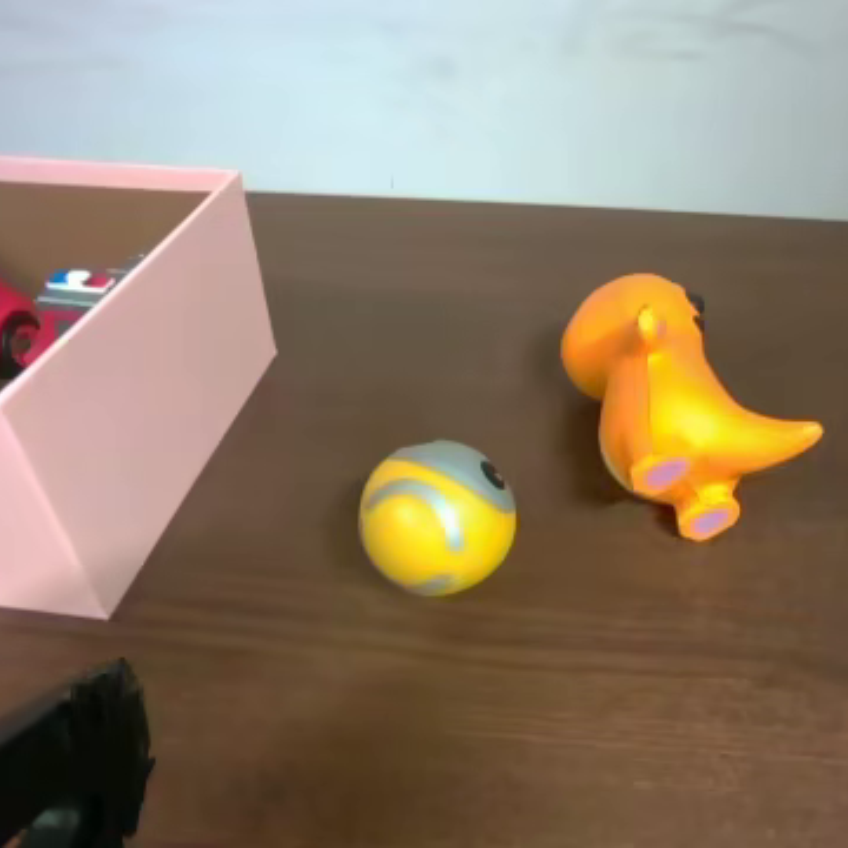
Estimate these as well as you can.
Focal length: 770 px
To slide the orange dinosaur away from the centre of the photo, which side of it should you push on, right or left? left
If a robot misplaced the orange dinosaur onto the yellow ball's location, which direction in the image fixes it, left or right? right
